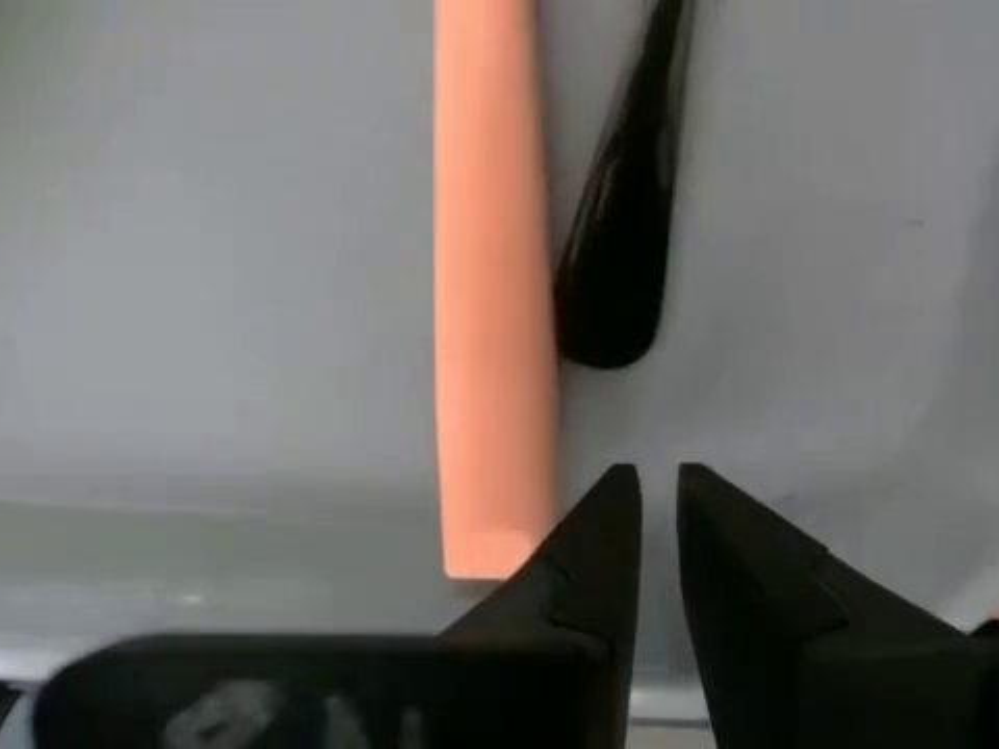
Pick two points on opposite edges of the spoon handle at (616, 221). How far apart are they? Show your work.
True span ~ 4.8 cm
Opposite edges: (598, 369), (639, 45)
Span in pixels = sqrt((639 - 598)**2 + (369 - 45)**2) = 327 px
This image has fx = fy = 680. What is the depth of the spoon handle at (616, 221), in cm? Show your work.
Distance from the camera = focal length * true span / span in pixels = 680 * 4.8 / 327 = 10.0 cm
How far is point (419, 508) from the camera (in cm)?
12.0
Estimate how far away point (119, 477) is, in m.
0.122
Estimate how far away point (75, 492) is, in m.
0.123
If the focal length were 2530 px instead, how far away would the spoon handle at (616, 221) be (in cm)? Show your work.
Distance from the camera = focal length * true span / span in pixels = 2530 * 4.8 / 327 = 37.1 cm
